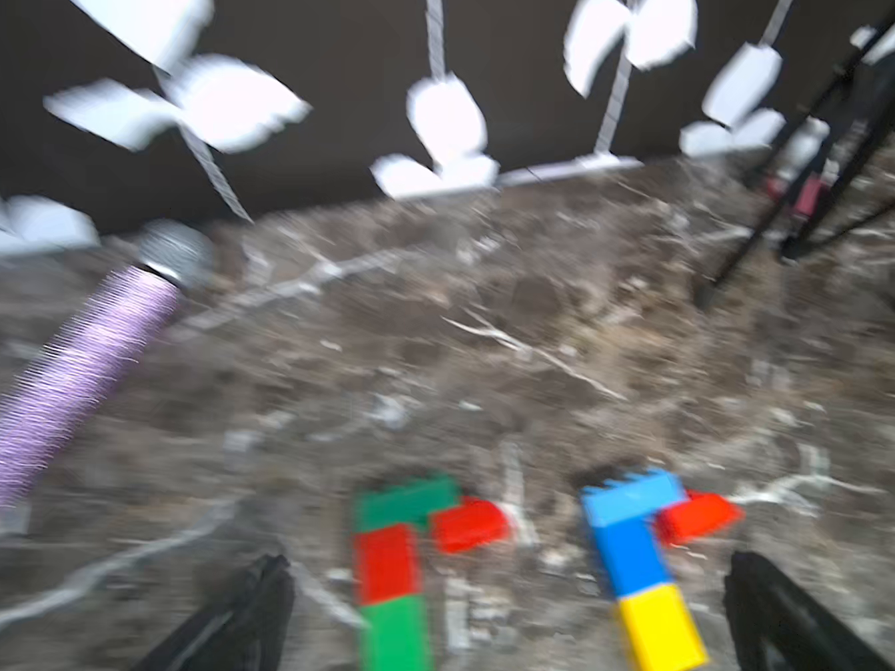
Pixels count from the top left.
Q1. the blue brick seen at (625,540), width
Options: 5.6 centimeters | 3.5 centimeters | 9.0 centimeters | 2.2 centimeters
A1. 3.5 centimeters

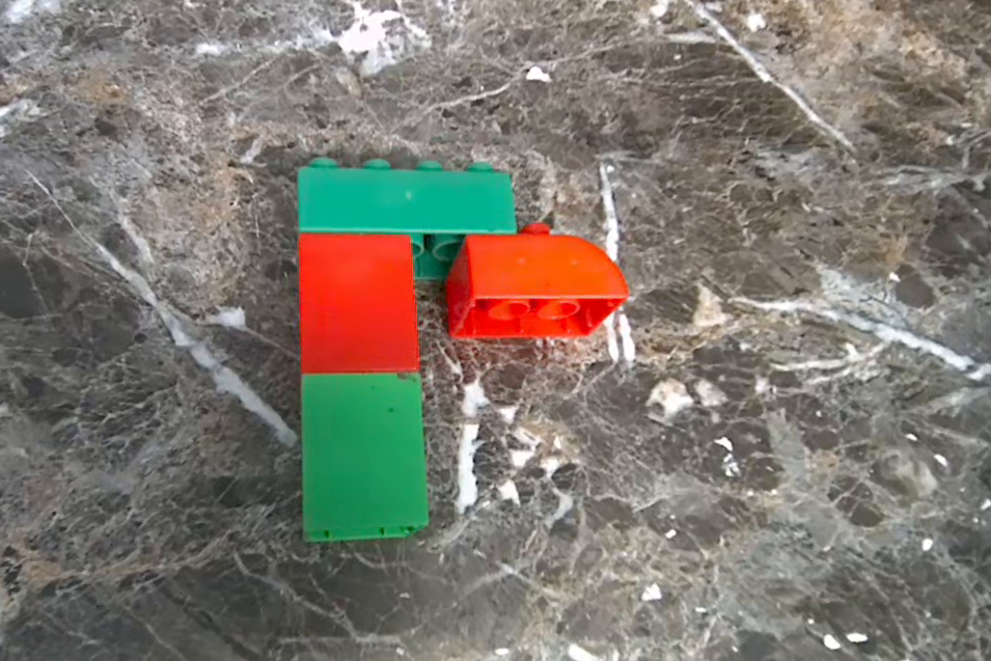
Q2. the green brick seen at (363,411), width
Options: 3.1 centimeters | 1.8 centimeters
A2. 3.1 centimeters

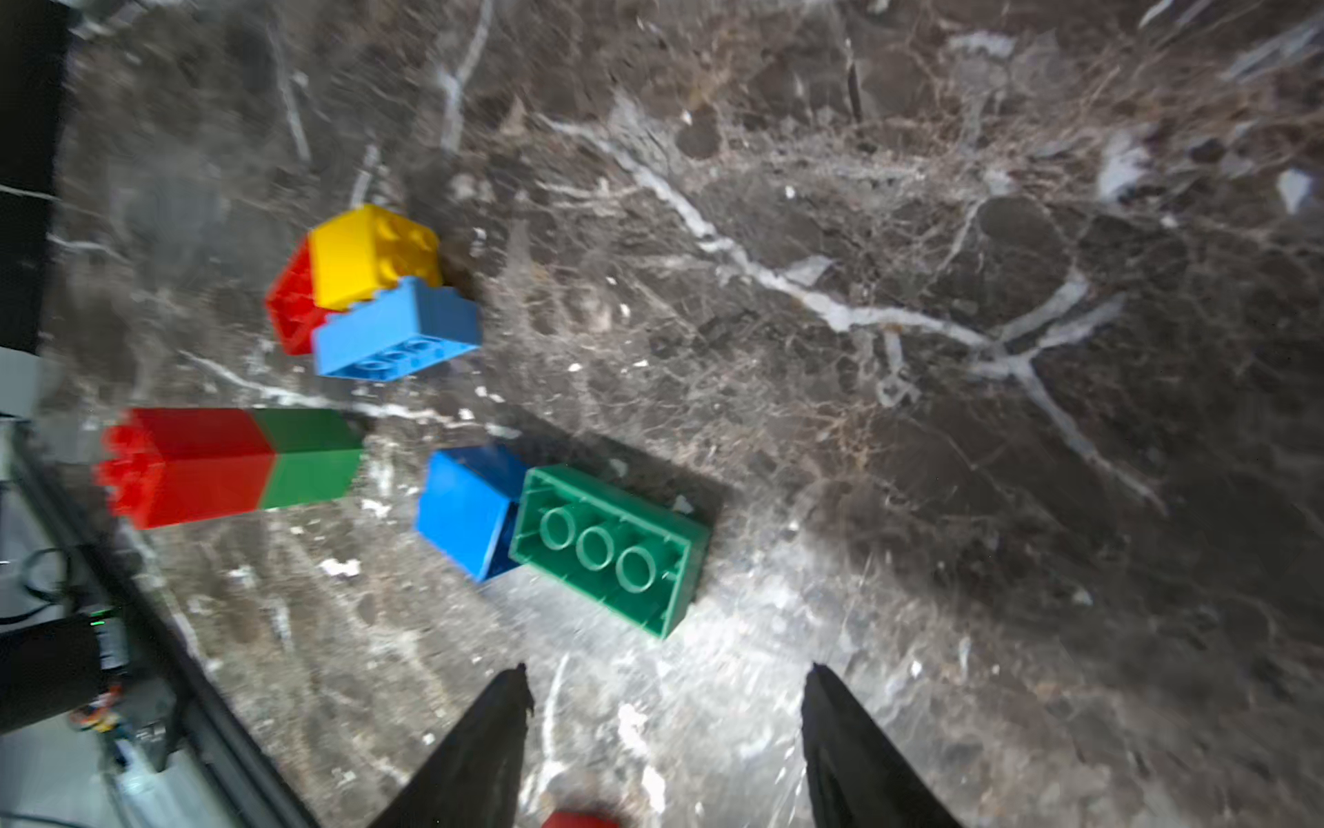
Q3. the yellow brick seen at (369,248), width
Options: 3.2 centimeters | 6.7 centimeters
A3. 3.2 centimeters

